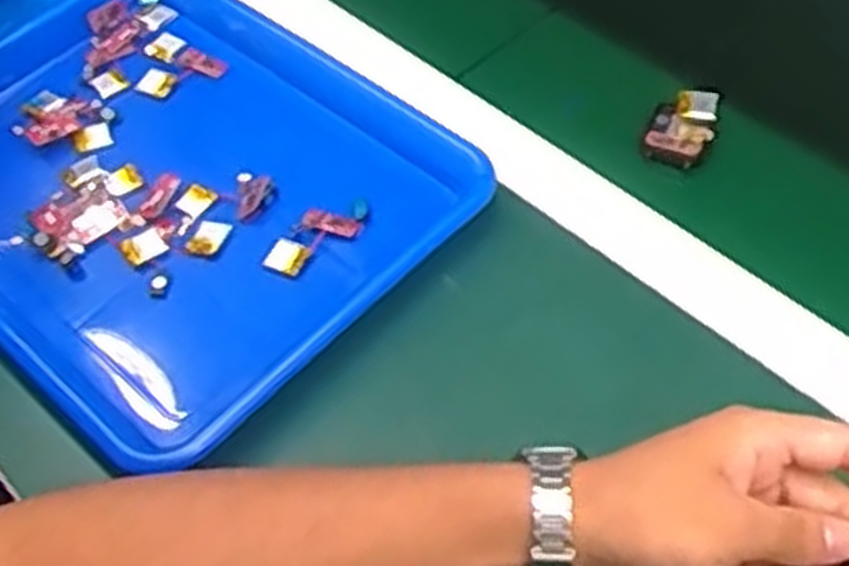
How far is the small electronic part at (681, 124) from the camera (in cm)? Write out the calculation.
Edge pixels: (685, 88), (685, 170)
Real size ≈ 4.8 cm
Apparent size = 170 - 88 = 82 px
Focal length ≈ 1080 px
Distance = focal length * real size / apparent size = 1080 * 4.8 / 82 = 63.2 cm
